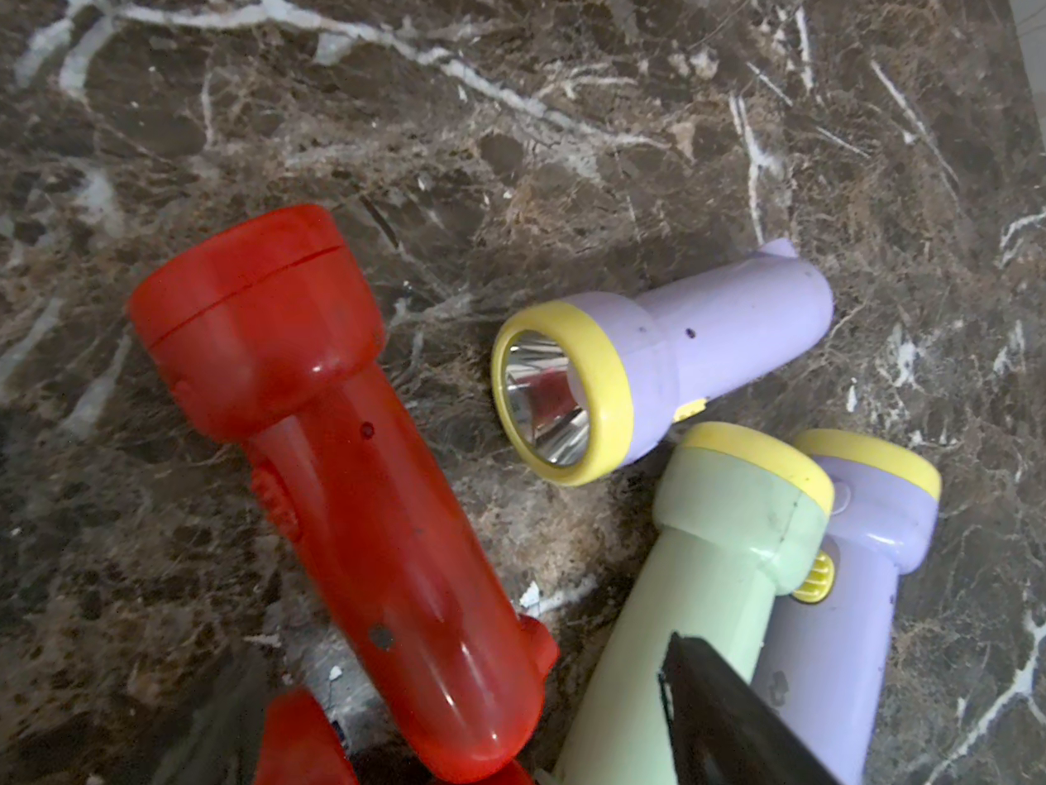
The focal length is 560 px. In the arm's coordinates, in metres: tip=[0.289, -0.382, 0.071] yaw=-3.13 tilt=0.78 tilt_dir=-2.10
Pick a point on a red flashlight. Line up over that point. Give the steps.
Red flashlight: at (262, 331)
Spot straight below the gripper: (412, 636)
Offset right in the picture ~ -0.033 m
Offset up in the picture ~ 0.055 m
Picture right, in the arm's axes = (cos(yaw), sin(yaw)) = (cos(-3.13), sin(-3.13)) = (-1.000, -0.012)
Picture up, in the arm's axes = (-sin(yaw), cos(yaw)) = (0.012, -1.000)
Move = offset right * picture right + offset up * picture up = -0.033 * (-1.000, -0.012) + 0.055 * (0.012, -1.000) = (0.034, -0.055) m
Target = tip + move = (0.289, -0.382) + (0.034, -0.055) = (0.323, -0.437) m
Length of the move = sqrt(0.034**2 + (-0.055)**2) = 0.065 m
Already lined up (within 0.02 m)? 0.065 >= 0.02, so no
